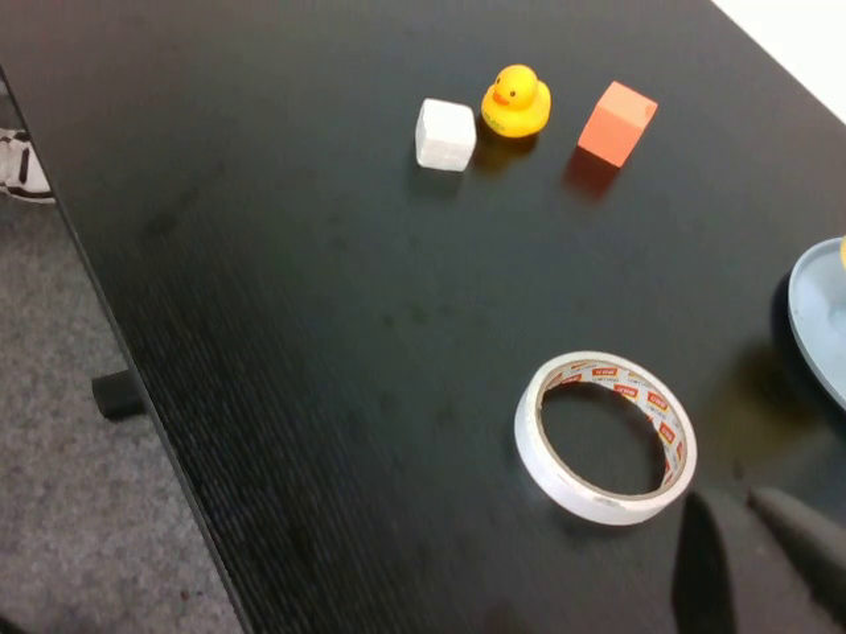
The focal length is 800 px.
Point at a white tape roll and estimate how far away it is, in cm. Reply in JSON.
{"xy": [604, 437], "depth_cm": 40.5}
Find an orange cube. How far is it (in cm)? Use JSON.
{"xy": [617, 122], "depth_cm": 51.1}
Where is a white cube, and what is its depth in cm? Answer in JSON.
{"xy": [446, 132], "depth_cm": 47.4}
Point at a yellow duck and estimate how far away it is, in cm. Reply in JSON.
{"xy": [514, 101], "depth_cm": 50.1}
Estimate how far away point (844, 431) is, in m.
0.448
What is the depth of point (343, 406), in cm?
38.1
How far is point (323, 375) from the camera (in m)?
0.388
